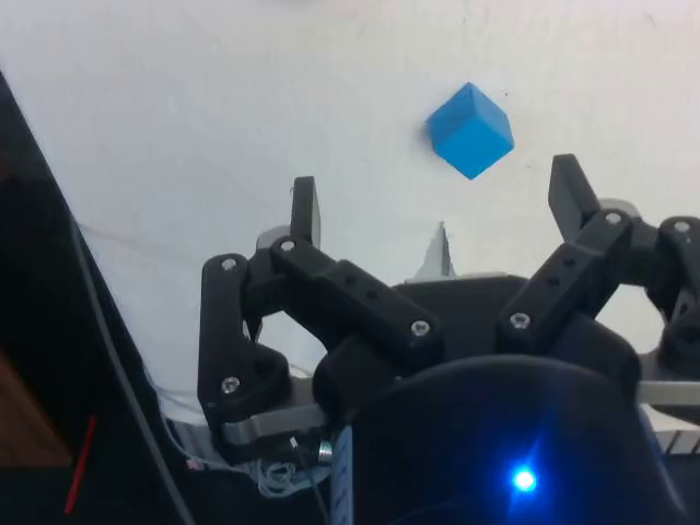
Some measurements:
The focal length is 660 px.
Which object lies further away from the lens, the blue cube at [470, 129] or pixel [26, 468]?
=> pixel [26, 468]
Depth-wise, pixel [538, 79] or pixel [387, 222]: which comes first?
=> pixel [538, 79]
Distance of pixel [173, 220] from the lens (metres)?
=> about 0.68 m
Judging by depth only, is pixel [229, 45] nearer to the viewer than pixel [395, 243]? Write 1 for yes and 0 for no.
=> 1
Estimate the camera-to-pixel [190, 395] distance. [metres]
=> about 0.91 m
